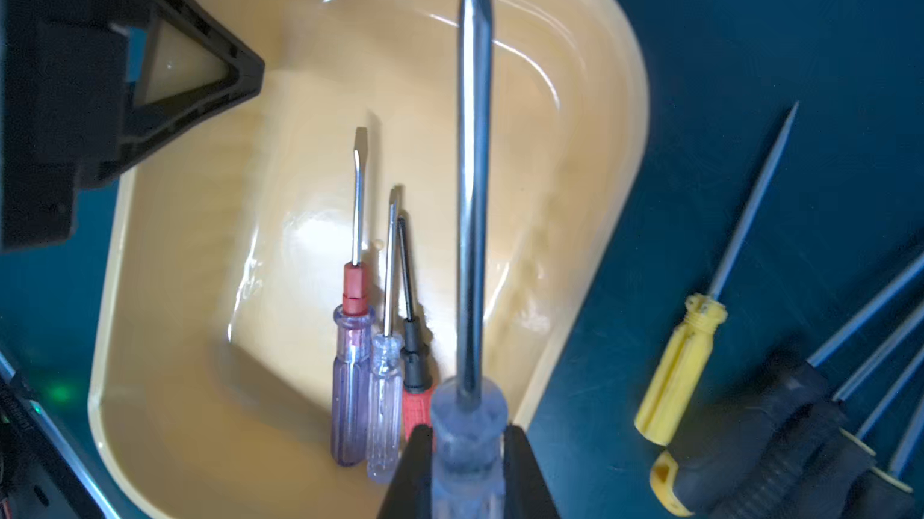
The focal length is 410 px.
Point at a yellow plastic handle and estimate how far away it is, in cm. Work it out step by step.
Pixel: (691, 341)
Opposite edges: (649, 439), (710, 298)
Size in pixels = √((710 - 649)² + (439 - 298)²) = 154 px
True size ≈ 6.9 cm
Distance = focal length · true size / size in pixels = 410 · 6.9 / 154 = 18.4 cm
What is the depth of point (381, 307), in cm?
21.3
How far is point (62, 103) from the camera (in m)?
0.085
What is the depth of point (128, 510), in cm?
27.0
